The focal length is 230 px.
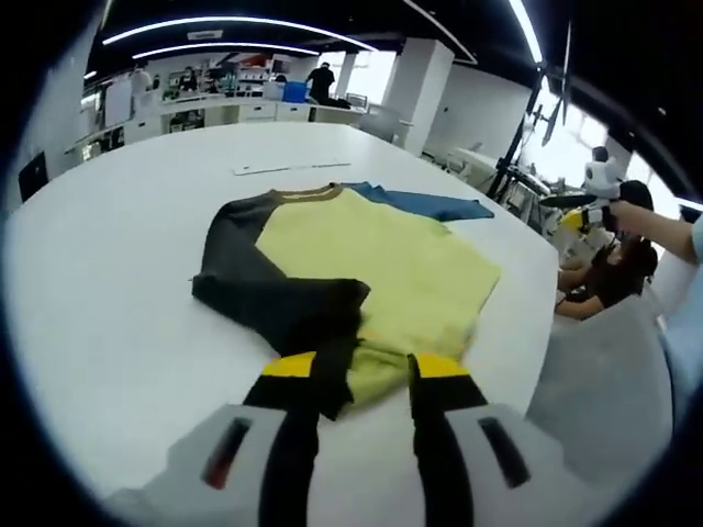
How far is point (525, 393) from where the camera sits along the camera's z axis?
0.569 feet

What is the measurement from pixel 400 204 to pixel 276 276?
29.7 centimetres

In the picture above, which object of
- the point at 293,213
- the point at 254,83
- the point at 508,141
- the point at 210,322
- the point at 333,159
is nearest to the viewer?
the point at 210,322

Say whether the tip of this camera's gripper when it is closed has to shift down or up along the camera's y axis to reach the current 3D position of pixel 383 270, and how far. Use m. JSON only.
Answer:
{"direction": "up", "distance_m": 0.036}

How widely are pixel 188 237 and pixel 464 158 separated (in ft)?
8.016

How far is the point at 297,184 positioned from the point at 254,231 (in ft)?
0.592

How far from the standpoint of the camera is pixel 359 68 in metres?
4.295

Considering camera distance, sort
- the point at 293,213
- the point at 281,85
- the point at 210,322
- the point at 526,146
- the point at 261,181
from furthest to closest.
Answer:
the point at 281,85, the point at 526,146, the point at 261,181, the point at 293,213, the point at 210,322

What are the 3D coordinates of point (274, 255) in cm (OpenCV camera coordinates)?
(-9.5, -0.3, 24.0)

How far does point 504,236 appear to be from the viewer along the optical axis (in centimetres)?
48.3

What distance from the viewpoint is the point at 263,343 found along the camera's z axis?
0.557 ft

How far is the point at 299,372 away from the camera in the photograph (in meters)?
0.092

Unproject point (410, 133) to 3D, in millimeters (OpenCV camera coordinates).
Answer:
(910, -2320, 3805)

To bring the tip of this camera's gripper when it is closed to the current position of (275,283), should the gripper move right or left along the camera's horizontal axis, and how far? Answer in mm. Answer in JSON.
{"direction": "left", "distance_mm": 69}

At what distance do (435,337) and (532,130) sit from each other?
1.007 meters

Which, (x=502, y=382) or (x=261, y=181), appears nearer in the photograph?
(x=502, y=382)

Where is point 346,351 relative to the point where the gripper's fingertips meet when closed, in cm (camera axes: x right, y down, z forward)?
(-0.8, 1.8, 3.4)

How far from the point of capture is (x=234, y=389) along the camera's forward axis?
0.434 feet

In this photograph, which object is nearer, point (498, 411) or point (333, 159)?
point (498, 411)

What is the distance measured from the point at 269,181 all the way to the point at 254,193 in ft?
0.196

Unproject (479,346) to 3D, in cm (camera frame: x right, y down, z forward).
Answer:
(13.0, 9.8, 21.9)

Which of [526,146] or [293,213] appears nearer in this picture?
[293,213]

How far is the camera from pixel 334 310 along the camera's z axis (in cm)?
16.7

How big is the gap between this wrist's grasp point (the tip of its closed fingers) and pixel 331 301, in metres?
0.052

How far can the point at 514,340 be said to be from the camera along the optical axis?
0.768ft

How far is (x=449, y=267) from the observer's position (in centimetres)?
30.7

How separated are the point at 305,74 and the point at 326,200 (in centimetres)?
655.0
